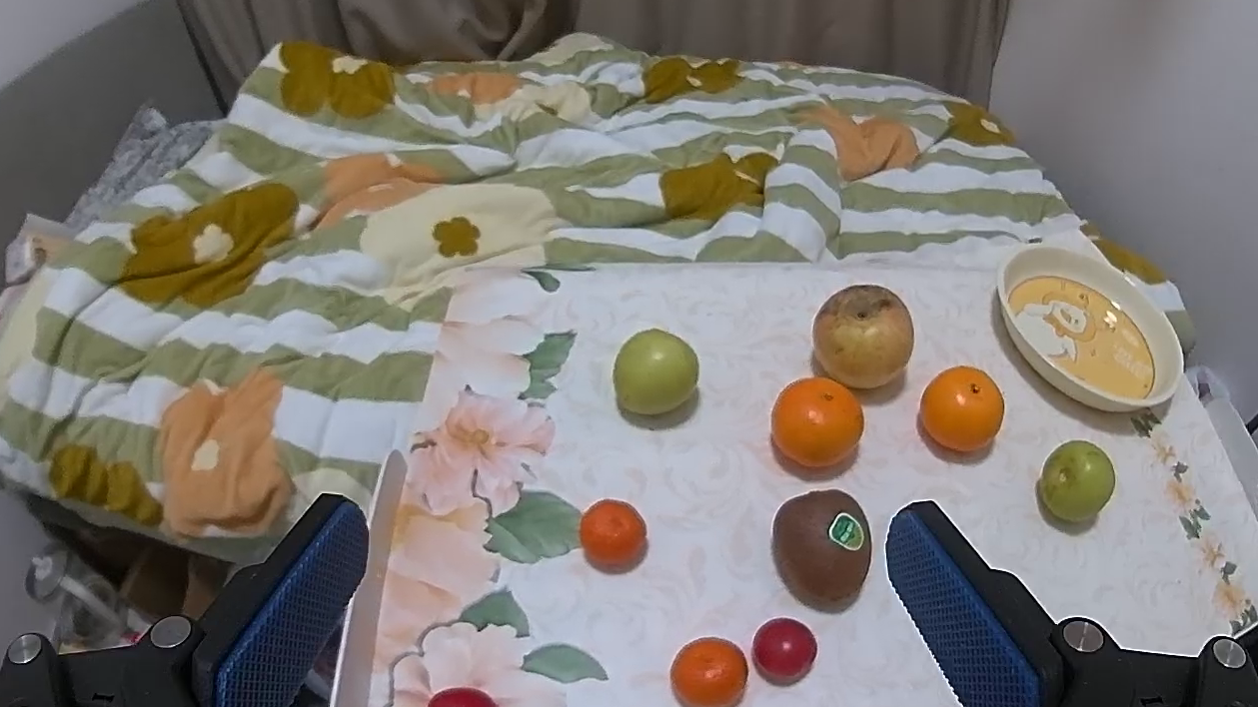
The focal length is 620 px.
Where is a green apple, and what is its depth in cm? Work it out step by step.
Pixel: (653, 370)
Opposite edges: (654, 419), (658, 329)
Size in pixels = √((658 - 654)² + (419 - 329)²) = 90 px
Real size ≈ 5.7 cm
Depth = focal length · real size / size in pixels = 620 · 5.7 / 90 = 39.3 cm
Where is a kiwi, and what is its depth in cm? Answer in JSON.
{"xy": [820, 546], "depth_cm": 29.1}
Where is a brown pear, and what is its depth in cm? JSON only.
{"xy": [862, 335], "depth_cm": 37.7}
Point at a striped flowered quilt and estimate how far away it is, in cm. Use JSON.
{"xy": [435, 233], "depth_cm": 81.4}
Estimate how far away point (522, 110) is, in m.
1.06
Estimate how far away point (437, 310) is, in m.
0.76
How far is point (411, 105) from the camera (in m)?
1.01
